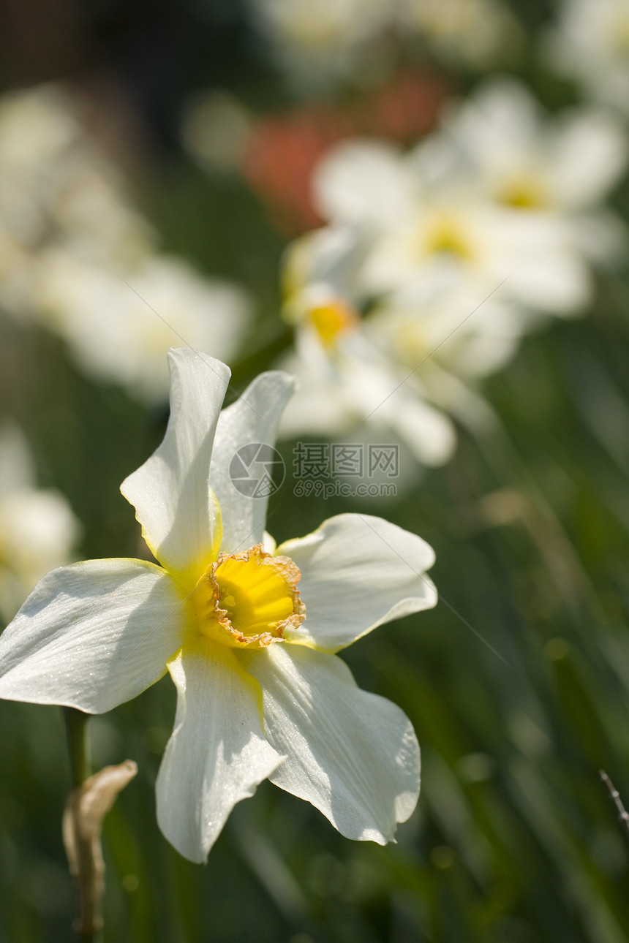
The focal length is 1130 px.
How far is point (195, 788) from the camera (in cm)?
15.8
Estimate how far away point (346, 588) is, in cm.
17.9
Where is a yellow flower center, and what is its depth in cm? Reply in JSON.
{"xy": [248, 599], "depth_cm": 18.0}
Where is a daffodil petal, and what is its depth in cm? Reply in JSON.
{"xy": [182, 470], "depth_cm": 16.8}
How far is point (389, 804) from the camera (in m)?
0.166
